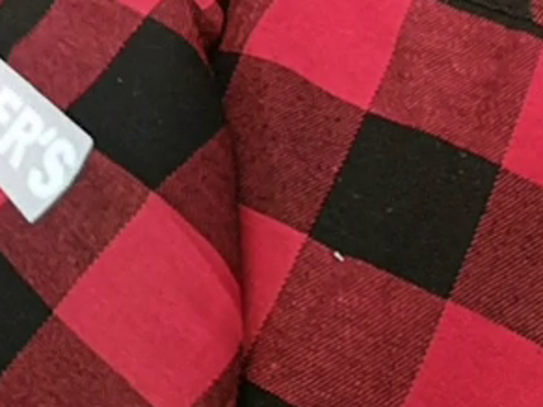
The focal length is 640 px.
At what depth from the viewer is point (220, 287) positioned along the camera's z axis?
0.14 meters

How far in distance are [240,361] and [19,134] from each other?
87 mm

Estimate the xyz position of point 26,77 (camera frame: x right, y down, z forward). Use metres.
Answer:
(-0.071, -0.038, 0.177)

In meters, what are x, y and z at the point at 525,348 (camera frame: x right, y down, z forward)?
(0.061, 0.033, 0.143)

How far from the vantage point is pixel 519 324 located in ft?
0.48

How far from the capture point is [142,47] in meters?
0.17

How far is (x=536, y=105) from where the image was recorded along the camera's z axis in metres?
0.16

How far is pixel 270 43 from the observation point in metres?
0.18

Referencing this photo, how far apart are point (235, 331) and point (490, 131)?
0.278ft

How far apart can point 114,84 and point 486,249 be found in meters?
0.10

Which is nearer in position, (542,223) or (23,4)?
(542,223)

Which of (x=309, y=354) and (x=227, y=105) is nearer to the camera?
(x=309, y=354)

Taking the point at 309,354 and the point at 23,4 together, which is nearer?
the point at 309,354

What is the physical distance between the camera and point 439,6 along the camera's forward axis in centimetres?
17.7

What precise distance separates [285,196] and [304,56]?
42 millimetres

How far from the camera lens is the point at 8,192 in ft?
0.54

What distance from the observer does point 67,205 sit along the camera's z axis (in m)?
0.16

